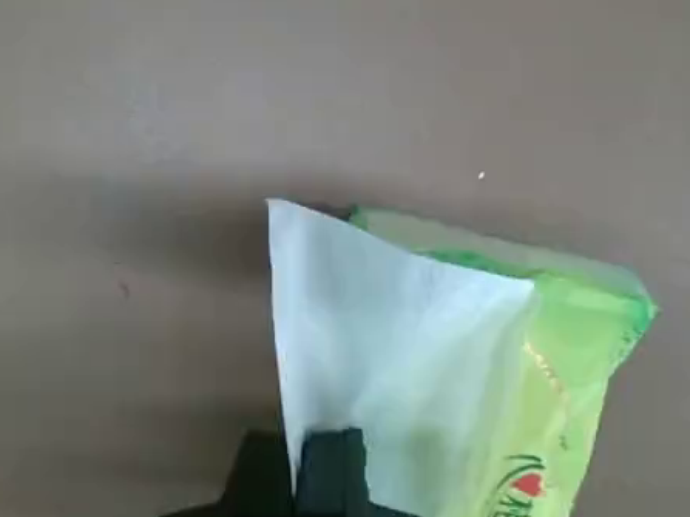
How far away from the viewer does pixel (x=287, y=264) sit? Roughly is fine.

about 6 in

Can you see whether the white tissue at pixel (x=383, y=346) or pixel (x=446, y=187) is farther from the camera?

pixel (x=446, y=187)

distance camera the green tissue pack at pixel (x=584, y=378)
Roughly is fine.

about 7 in

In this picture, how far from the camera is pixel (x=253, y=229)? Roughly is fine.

about 9 in

